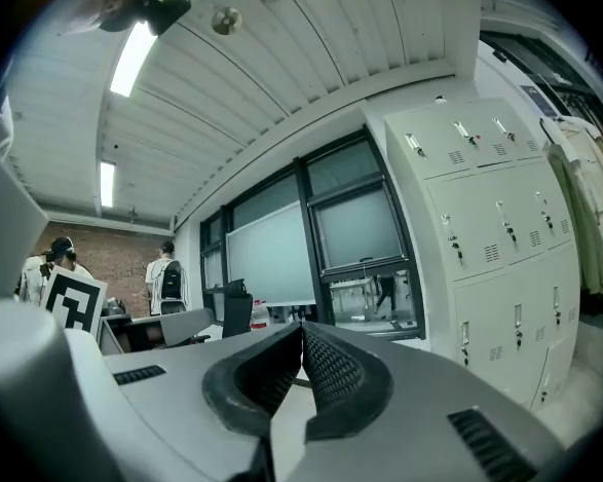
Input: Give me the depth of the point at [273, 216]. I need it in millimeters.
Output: 2048 millimeters from the camera.
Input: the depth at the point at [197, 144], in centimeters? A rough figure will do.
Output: Looks like 162 centimeters.
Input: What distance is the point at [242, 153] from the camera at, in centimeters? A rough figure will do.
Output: Roughly 196 centimeters.
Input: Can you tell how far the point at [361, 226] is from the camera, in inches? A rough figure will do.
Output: 57 inches.
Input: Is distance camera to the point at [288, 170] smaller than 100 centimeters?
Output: No.
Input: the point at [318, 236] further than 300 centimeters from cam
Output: No.
